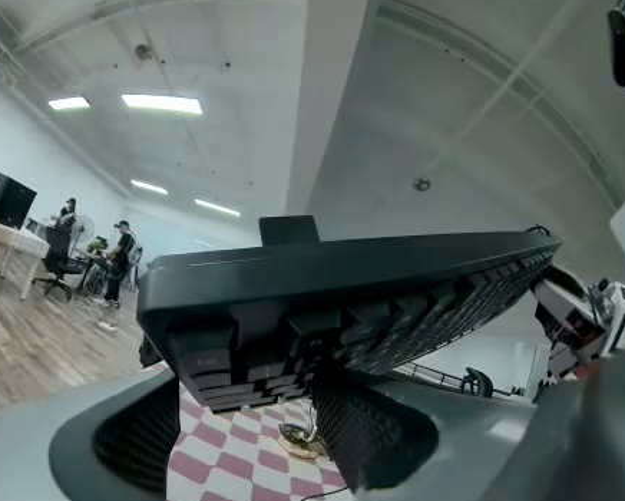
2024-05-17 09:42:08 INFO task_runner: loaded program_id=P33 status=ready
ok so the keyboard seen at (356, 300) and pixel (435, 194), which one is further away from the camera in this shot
pixel (435, 194)
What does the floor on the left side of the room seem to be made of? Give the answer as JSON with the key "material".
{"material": "wood or wood-look planks"}
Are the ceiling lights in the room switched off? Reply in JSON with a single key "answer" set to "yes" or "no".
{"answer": "no"}
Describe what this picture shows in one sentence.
A gripper holds a black keyboard above a pink and white checkered surface, in a large white room where people stand near desks in the background.
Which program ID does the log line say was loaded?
The loaded program ID is P33.
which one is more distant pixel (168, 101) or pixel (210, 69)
pixel (210, 69)
